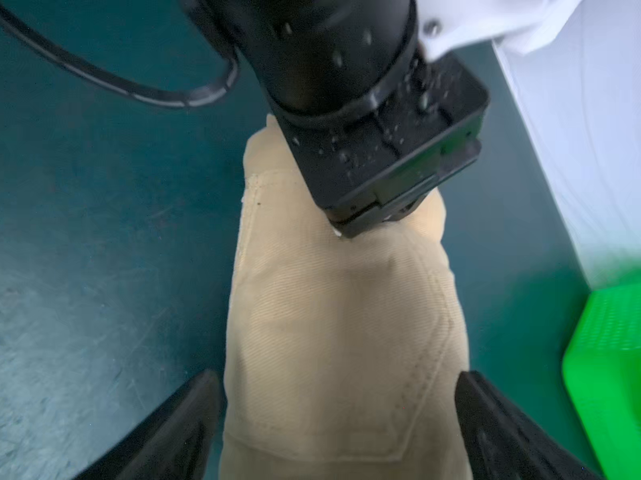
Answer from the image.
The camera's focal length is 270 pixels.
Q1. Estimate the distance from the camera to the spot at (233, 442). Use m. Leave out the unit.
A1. 0.108

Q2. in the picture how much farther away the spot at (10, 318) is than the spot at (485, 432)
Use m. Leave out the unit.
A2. 0.054

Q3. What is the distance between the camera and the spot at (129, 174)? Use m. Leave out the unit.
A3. 0.168

